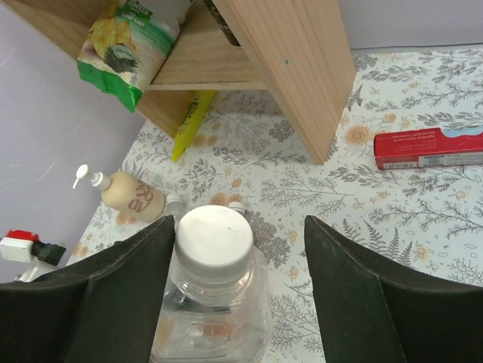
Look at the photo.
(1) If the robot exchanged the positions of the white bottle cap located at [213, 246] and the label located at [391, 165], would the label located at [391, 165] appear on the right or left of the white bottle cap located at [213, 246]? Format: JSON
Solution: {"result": "left"}
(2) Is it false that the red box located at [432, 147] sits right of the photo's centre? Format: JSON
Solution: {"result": "no"}
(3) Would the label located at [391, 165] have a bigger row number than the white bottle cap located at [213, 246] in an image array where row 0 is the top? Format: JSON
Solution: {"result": "no"}
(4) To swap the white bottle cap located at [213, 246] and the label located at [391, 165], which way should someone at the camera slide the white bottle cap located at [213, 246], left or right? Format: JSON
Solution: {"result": "right"}
